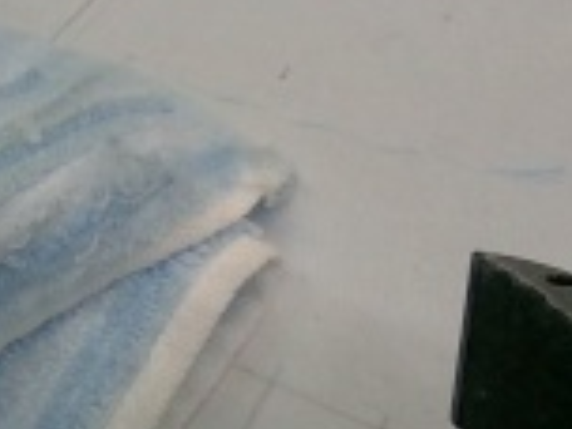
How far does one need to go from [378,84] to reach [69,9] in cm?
8.1

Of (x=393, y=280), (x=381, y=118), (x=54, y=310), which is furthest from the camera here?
(x=381, y=118)

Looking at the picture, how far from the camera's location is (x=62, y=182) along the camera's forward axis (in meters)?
0.137

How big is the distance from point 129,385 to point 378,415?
0.136 feet

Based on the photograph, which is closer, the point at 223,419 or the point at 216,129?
the point at 223,419

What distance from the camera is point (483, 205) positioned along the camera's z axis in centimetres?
16.6

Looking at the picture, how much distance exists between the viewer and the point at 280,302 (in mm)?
152

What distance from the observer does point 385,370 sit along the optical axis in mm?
143

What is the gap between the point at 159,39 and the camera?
199 mm

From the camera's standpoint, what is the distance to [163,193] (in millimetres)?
143

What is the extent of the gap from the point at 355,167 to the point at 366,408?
0.177 feet

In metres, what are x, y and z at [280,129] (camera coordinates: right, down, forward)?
(-0.002, -0.018, 0.180)

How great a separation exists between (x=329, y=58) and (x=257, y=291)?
0.214 feet

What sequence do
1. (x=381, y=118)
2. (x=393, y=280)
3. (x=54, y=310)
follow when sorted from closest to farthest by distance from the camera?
1. (x=54, y=310)
2. (x=393, y=280)
3. (x=381, y=118)

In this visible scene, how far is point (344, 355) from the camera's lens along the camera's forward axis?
14.5cm

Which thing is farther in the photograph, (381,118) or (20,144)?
(381,118)

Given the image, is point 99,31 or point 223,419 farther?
point 99,31

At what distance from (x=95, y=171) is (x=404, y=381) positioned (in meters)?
0.064

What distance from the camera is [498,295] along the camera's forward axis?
0.097m

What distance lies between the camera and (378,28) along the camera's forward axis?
200 mm

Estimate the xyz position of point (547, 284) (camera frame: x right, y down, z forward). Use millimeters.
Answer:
(27, 8, 94)

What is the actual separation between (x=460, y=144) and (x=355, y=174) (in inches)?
0.87

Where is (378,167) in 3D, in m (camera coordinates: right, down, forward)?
(0.018, -0.009, 0.173)
